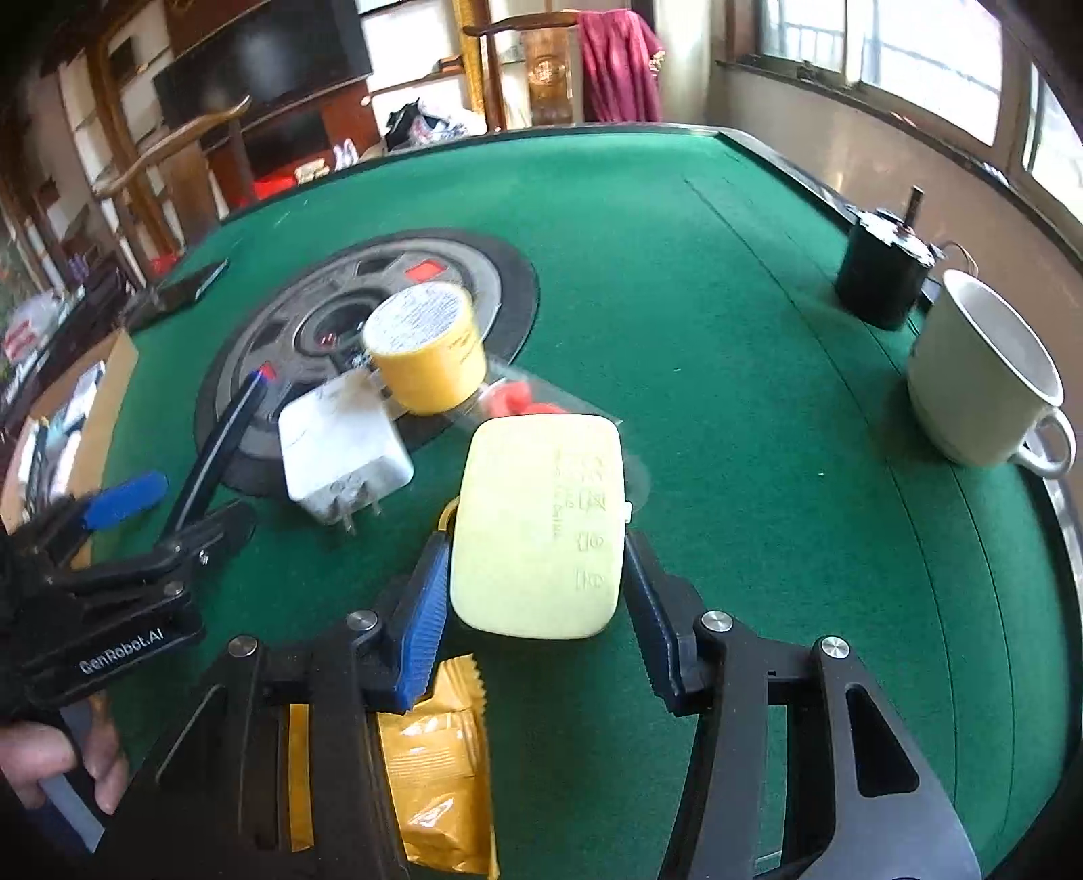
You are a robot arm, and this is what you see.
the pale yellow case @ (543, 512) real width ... 4.3 cm
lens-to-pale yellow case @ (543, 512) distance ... 10.5 cm
